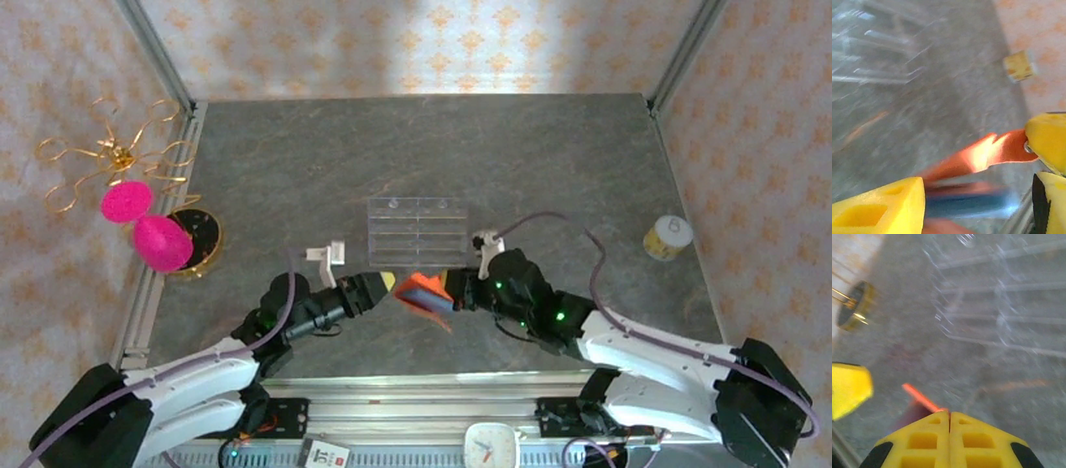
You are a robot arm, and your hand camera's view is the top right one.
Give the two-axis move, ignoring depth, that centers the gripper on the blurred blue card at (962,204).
Left by 0.3 inches, then down by 0.7 inches
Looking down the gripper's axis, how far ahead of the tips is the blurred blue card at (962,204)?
0.3 inches
